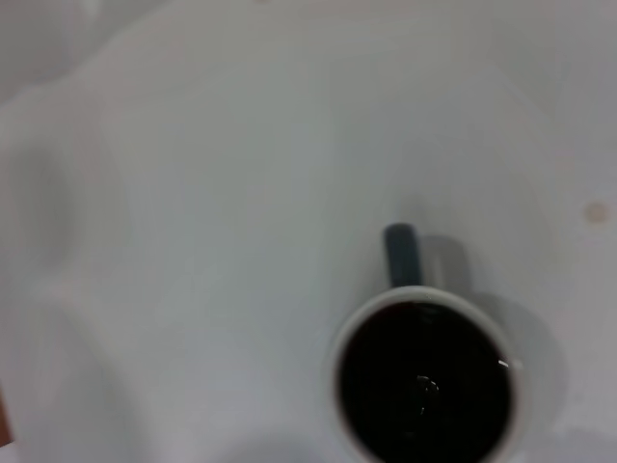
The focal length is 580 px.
point <493, 165> depth value:
14 inches.
point <84, 37> observed depth:
16 inches.
estimated 3D distance, point <601, 167> to point <493, 165>:
2 inches.
estimated depth of point <72, 245>:
15 inches.
range to point <444, 164>:
14 inches.
